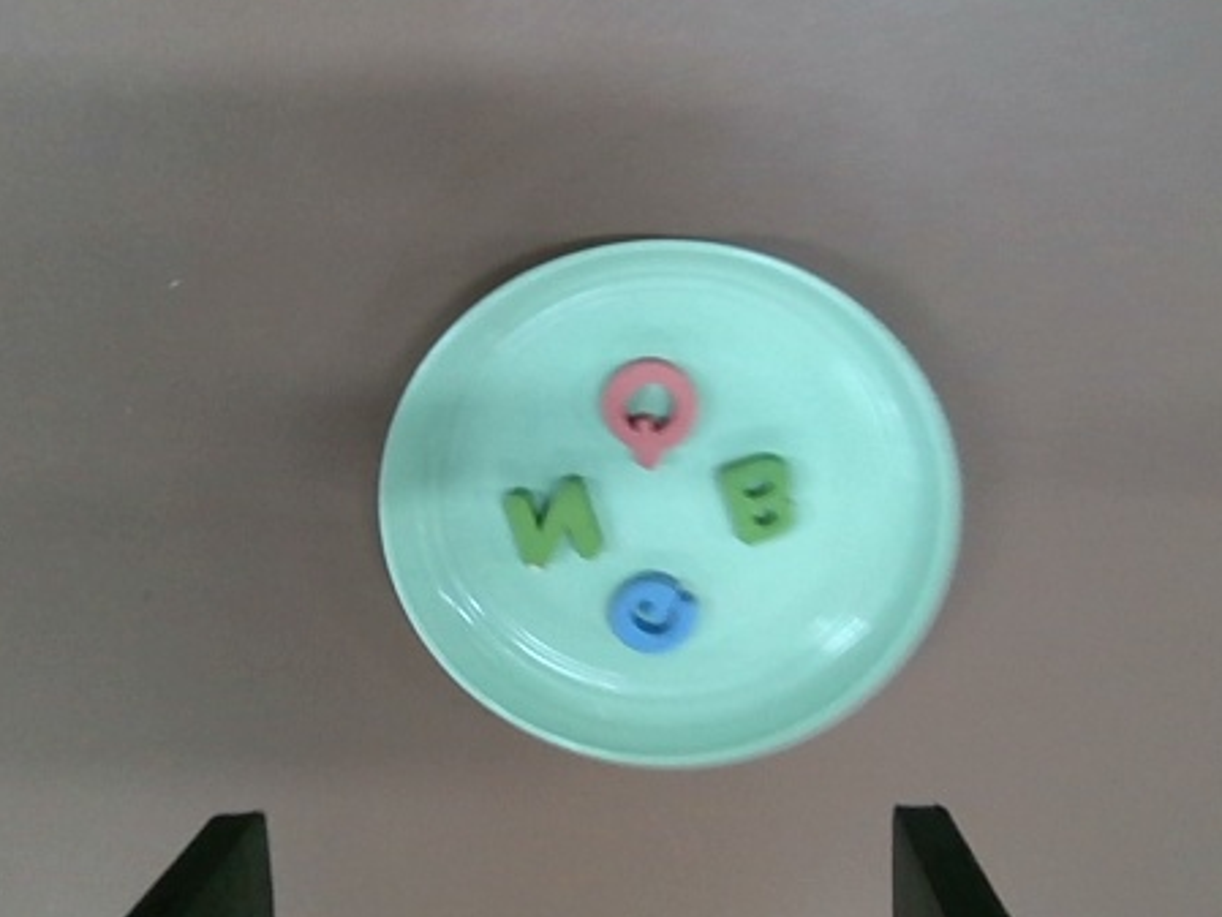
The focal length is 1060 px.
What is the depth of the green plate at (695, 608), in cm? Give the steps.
True size ≈ 19.8 cm
Edges: (379, 503), (959, 503)
Apparent size = 959 − 379 = 580 px
Distance = focal length × true size / apparent size = 1060 × 19.8 / 580 = 36.2 cm
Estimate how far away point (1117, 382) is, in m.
0.37
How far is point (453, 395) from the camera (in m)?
0.36
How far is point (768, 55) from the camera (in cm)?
33.3
